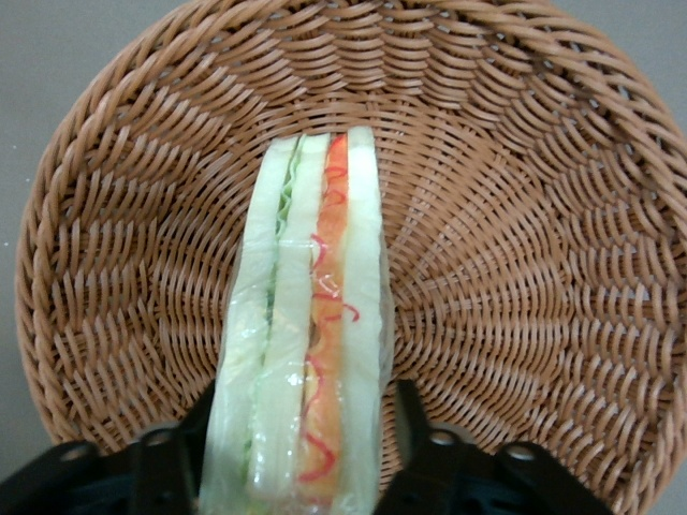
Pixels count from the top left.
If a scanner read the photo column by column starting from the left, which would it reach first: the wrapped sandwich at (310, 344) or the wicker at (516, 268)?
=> the wrapped sandwich
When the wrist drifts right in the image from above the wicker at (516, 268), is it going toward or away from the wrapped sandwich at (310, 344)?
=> away from
